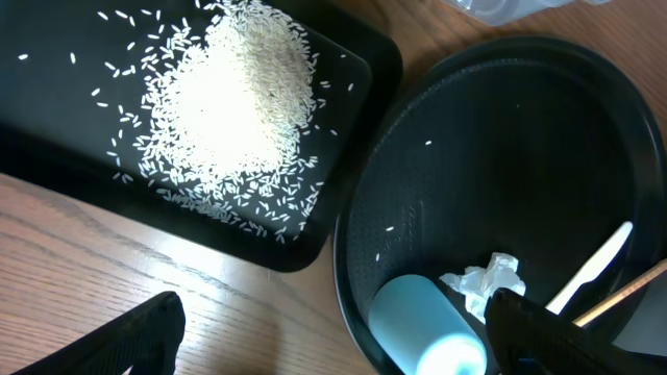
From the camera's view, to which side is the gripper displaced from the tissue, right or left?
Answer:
Left.
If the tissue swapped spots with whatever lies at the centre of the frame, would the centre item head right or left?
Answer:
Right.
